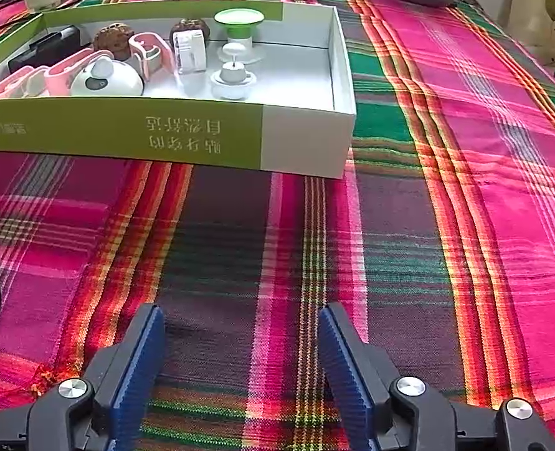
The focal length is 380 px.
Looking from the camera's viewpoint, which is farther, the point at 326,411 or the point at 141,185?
the point at 141,185

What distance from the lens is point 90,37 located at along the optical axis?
258mm

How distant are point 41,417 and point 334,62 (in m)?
0.23

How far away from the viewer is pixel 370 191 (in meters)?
0.17

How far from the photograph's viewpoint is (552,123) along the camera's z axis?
0.24m

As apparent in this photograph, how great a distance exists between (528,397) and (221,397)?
0.11m

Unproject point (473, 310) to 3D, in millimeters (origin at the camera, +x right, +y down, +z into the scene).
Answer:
(78, 33, 135)

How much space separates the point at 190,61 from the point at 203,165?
88mm

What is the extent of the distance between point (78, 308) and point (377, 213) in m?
0.13

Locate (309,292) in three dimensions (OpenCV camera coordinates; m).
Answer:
(0.012, 0.024, 0.137)

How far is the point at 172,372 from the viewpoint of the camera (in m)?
0.11

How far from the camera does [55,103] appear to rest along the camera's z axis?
148 millimetres

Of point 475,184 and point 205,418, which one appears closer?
point 205,418

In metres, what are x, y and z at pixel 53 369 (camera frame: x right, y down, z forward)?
(-0.075, 0.050, 0.108)

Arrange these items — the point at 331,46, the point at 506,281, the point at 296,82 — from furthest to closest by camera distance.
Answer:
1. the point at 331,46
2. the point at 296,82
3. the point at 506,281

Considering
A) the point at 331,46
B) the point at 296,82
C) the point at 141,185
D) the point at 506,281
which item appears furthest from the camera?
the point at 331,46

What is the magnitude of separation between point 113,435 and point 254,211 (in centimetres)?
11.0

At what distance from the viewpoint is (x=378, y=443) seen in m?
0.07

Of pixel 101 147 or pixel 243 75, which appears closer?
pixel 101 147

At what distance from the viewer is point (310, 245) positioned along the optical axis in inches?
5.95

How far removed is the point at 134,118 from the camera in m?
0.15

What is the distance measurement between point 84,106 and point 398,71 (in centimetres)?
21.2

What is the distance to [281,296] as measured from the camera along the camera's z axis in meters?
0.14
